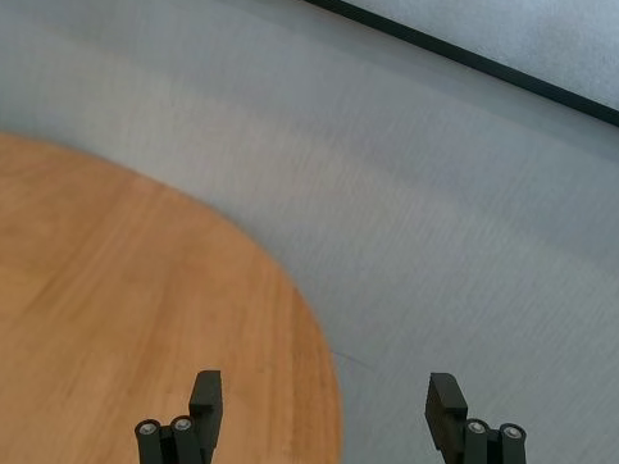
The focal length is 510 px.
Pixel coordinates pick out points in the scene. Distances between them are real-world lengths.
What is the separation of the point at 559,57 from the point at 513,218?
15.5 cm

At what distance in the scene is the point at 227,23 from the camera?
0.511 meters

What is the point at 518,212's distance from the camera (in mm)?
512

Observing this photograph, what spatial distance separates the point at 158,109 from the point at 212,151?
0.076m

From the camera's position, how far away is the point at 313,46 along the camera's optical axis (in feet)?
1.641

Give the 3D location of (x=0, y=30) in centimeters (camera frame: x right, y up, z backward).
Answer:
(-35.3, 23.1, -57.1)

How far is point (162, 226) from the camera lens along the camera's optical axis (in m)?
0.508

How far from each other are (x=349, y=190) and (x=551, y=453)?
15.85 inches

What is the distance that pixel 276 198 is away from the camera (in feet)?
1.861

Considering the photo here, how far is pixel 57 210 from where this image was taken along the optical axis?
46.5 cm

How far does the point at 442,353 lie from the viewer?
0.589 m

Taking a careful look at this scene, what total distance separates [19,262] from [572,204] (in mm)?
495

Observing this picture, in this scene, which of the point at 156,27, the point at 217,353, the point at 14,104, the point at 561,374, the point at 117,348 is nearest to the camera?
the point at 117,348

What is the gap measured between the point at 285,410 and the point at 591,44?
386 millimetres

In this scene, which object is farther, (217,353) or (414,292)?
(414,292)

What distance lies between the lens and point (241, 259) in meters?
0.503

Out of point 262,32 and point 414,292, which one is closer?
point 262,32

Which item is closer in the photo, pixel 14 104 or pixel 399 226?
pixel 399 226

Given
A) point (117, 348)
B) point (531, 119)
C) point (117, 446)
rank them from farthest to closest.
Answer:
point (531, 119) → point (117, 348) → point (117, 446)

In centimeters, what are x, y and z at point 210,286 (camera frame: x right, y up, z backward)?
(-8.8, -4.8, -44.5)

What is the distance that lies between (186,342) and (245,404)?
0.068m

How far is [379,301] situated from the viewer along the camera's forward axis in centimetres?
58.5

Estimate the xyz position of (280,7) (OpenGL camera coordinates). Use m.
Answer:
(-0.029, 0.217, -0.494)
